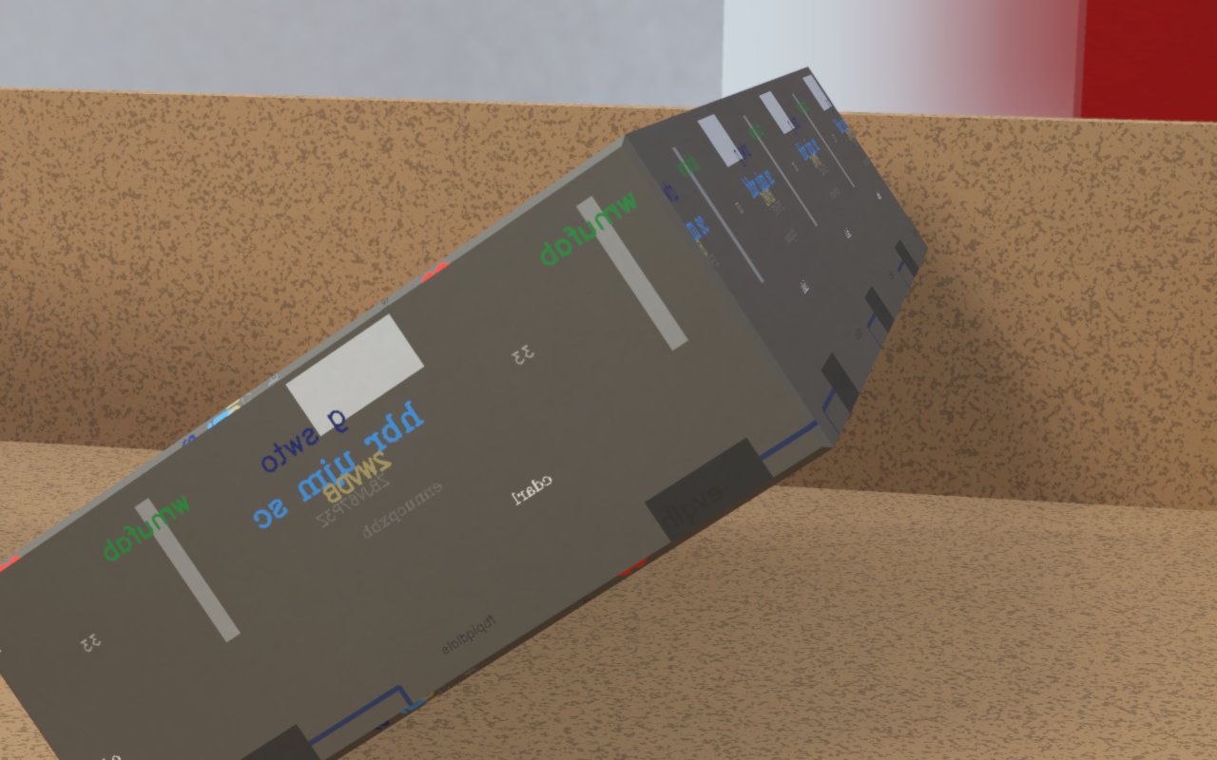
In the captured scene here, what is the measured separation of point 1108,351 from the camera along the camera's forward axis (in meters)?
0.438

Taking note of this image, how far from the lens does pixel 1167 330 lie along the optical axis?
0.435 meters

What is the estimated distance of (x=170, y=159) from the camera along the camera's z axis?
18.33 inches

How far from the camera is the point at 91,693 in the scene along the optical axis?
0.821 ft

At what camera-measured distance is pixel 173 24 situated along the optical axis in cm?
409.9

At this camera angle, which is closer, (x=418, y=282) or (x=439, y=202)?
(x=418, y=282)

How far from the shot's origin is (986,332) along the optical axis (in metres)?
0.441

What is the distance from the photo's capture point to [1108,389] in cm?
43.9

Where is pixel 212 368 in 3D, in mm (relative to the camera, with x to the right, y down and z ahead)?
(-80, -2, 471)

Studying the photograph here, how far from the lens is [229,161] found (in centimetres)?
46.3

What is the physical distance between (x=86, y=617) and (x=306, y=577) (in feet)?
0.082

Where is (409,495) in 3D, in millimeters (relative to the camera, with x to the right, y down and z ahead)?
(-20, 12, 240)

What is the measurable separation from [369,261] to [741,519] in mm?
93

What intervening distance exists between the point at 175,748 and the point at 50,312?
0.242 meters

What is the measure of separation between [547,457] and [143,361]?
9.98 inches

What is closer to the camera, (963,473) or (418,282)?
(418,282)

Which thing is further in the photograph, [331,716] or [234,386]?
[234,386]
